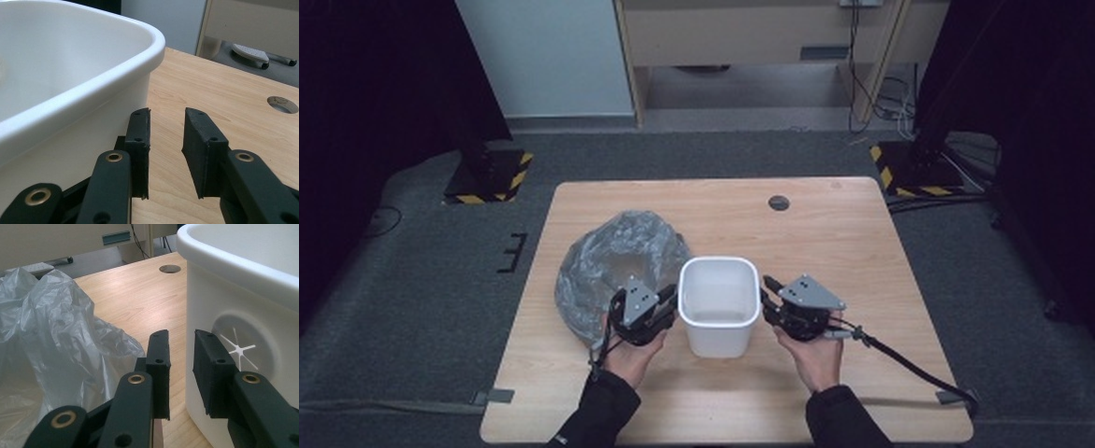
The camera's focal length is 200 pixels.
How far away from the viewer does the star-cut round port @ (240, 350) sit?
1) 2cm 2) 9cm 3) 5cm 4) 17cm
2) 9cm
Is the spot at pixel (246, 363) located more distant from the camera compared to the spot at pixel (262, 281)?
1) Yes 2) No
1) Yes
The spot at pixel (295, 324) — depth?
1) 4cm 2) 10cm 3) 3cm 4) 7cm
4) 7cm
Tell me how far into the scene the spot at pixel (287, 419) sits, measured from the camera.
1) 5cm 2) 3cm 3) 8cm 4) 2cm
1) 5cm
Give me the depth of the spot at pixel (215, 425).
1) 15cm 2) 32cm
1) 15cm
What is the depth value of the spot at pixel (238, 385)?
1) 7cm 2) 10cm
1) 7cm
